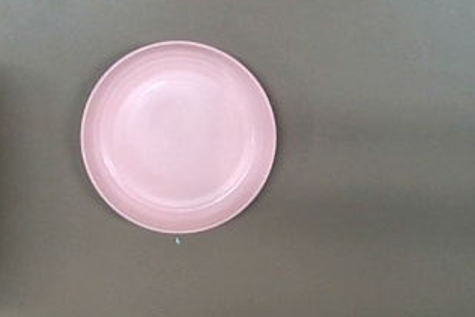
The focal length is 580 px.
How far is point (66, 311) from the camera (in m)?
0.647
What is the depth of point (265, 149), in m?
0.604
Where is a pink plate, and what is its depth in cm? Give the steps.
Pixel: (176, 137)
Edges: (80, 137), (277, 137)
Apparent size = 277 − 80 = 197 px
Real size ≈ 20.3 cm
Depth = focal length × real size ÷ apparent size = 580 × 20.3 ÷ 197 = 59.8 cm
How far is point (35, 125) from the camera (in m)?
0.617
